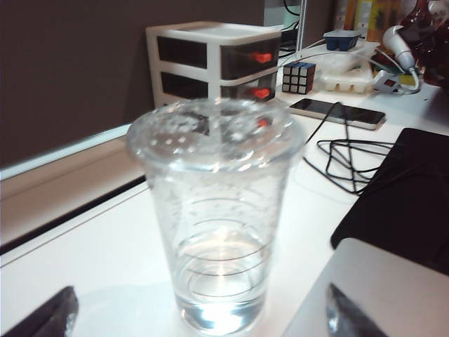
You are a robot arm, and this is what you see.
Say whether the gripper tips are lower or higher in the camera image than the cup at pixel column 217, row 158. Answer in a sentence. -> The gripper tips are lower in the camera image.
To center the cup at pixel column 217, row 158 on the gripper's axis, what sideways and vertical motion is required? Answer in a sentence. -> You'd go 0.003 metres right and 0.014 metres up.
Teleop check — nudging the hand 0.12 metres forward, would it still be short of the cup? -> No.
